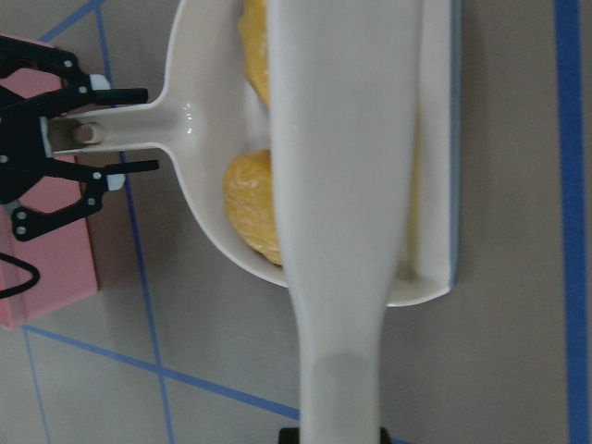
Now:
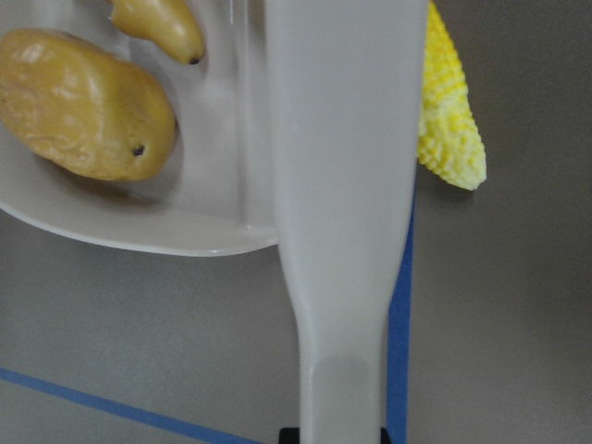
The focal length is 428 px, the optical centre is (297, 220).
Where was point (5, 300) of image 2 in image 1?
[213, 327]
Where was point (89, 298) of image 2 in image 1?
[284, 325]
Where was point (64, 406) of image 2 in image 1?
[263, 415]
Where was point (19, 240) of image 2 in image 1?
[225, 280]
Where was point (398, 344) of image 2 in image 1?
[579, 369]
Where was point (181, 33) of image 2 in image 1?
hidden
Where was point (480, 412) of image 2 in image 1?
out of view
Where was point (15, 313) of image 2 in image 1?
[222, 337]
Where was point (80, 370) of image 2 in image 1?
[276, 385]
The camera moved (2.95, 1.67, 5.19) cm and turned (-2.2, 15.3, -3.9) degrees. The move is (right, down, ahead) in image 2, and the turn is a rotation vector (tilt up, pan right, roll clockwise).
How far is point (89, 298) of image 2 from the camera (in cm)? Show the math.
Same point in image 1: (284, 325)
Lens distortion: small
With the camera's turn undone = (284, 325) rotated by (2.2, -15.3, 3.9) degrees = (160, 307)
Shift in x = 160 - 89 = 71 px
Pixels from centre = 160 - 297 = -137 px
Depth = (focal length * move right - pixels from centre * move ahead) / shift = (428 * 2.95 - (-137) * 5.19) / 71 = (1262.6 - (-711.03)) / 71 = 1973.63 / 71 = 27.8 cm
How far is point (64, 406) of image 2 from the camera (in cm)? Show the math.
Same point in image 1: (263, 415)
Lens distortion: small
With the camera's turn undone = (263, 415) rotated by (2.2, -15.3, 3.9) degrees = (131, 400)
Shift in x = 131 - 64 = 67 px
Pixels from centre = 131 - 297 = -166 px
Depth = (focal length * move right - pixels from centre * move ahead) / shift = (428 * 2.95 - (-166) * 5.19) / 67 = (1262.6 - (-861.54)) / 67 = 2124.14 / 67 = 31.7 cm
